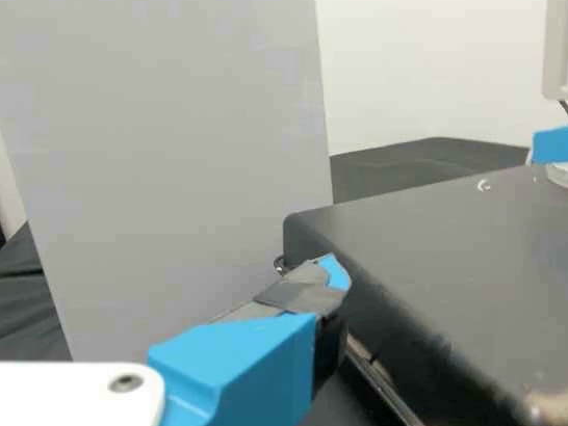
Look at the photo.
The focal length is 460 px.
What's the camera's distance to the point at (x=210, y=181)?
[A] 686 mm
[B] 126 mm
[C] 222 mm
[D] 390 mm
D

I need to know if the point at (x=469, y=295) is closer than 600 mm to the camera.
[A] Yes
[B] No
A

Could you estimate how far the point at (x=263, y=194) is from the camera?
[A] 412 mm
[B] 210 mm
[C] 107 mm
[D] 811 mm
A

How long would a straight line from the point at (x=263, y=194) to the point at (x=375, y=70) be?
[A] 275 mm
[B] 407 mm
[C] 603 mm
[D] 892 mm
D

